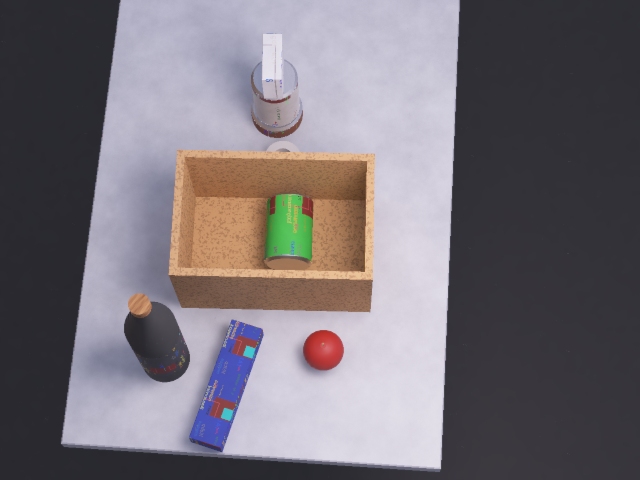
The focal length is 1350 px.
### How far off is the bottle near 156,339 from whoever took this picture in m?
It's 1.92 m away.

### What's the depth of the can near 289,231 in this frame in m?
It's about 2.11 m away.

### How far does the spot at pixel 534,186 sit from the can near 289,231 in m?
~1.07 m

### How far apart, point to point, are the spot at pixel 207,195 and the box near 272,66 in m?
Straight line: 0.27 m.

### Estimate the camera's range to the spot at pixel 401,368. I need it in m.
It's roughly 2.11 m from the lens.

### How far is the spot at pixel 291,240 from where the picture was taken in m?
2.10 m.

